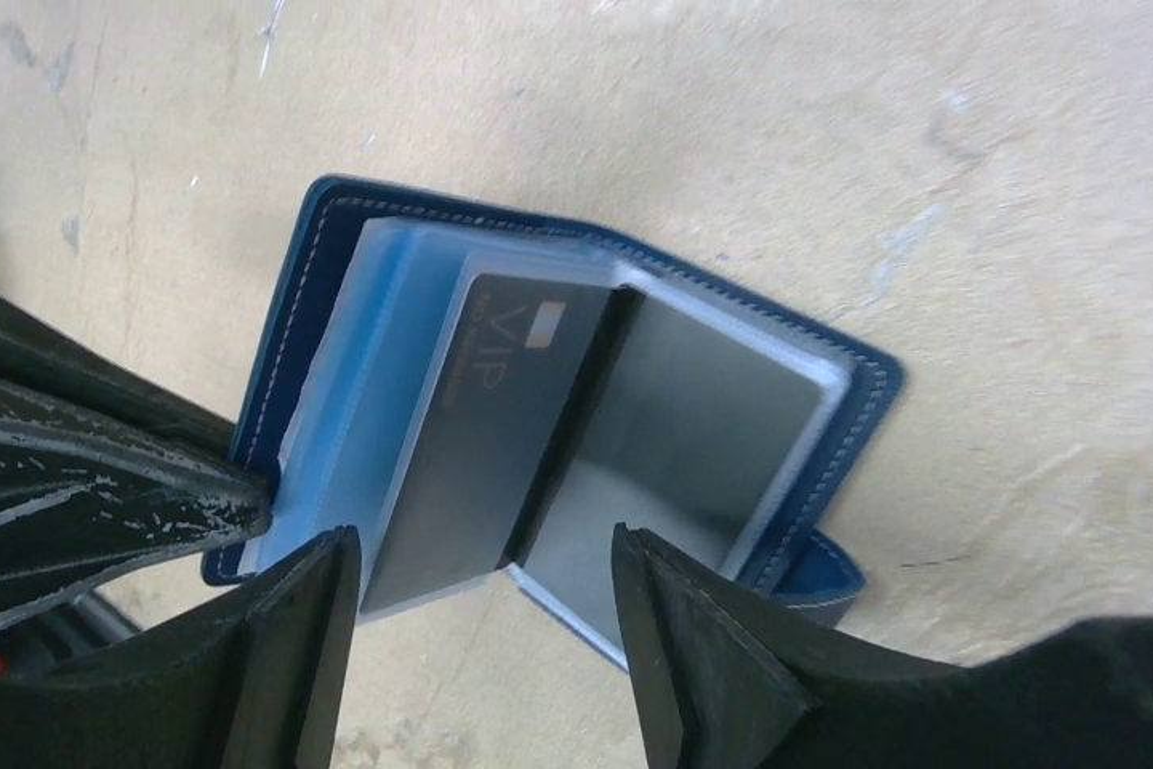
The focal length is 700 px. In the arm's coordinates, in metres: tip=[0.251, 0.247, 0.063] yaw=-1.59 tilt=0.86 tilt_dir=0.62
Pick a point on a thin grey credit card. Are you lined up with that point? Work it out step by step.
Thin grey credit card: pixel (527, 321)
Spot straight below the gripper: (585, 471)
Offset right in the image ≈ 0.004 m
Offset up in the image ≈ 0.041 m
Image right, in the arm's axes = (cos(yaw), sin(yaw)) = (cos(-1.59), sin(-1.59)) = (-0.019, -1.000)
Image up, in the arm's axes = (-sin(yaw), cos(yaw)) = (1.000, -0.019)
Move = offset right * image right + offset up * image up = 0.004 * (-0.019, -1.000) + 0.041 * (1.000, -0.019) = (0.041, -0.005) m
Goal = tip + move = (0.251, 0.247) + (0.041, -0.005) = (0.292, 0.242) m
Length of the move = sqrt(0.041^2 + (-0.005)^2) = 0.041 m
Lined up (within 0.02 m)? 0.041 >= 0.02, so no
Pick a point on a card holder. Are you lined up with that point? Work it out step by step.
Card holder: pixel (796, 567)
Spot straight below the gripper: (585, 471)
Offset right in the image ≈ 0.053 m
Offset up in the image ≈ -0.016 m
Image right, in the arm's axes = (cos(yaw), sin(yaw)) = (cos(-1.59), sin(-1.59)) = (-0.019, -1.000)
Image up, in the arm's axes = (-sin(yaw), cos(yaw)) = (1.000, -0.019)
Move = offset right * image right + offset up * image up = 0.053 * (-0.019, -1.000) + (-0.016) * (1.000, -0.019) = (-0.017, -0.053) m
Goal = tip + move = (0.251, 0.247) + (-0.017, -0.053) = (0.234, 0.194) m
Length of the move = sqrt((-0.017)^2 + (-0.053)^2) = 0.056 m
Lined up (within 0.02 m)? 0.056 >= 0.02, so no
